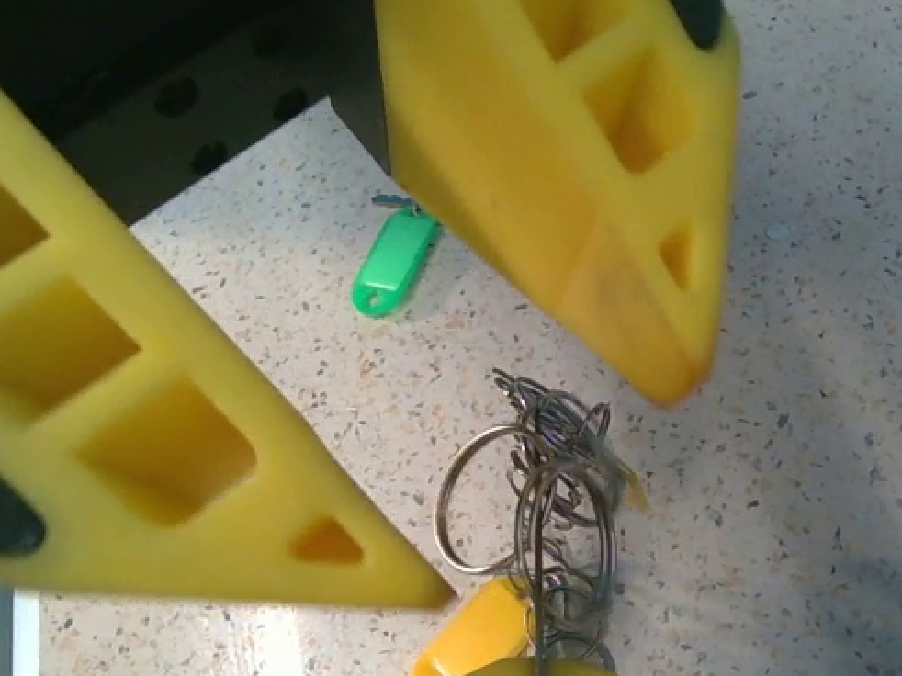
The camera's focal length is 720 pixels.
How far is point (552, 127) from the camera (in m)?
0.070
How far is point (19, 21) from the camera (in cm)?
7.5
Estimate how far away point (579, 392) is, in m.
0.241
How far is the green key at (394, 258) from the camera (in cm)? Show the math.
Physical span ≈ 2.2 cm
Edge pixels: (369, 252), (425, 266)
Span in pixels = √((425 - 369)² + (266 - 252)²) = 58 px
Distance = focal length · physical span / span in pixels = 720 · 2.2 / 58 = 27.3 cm
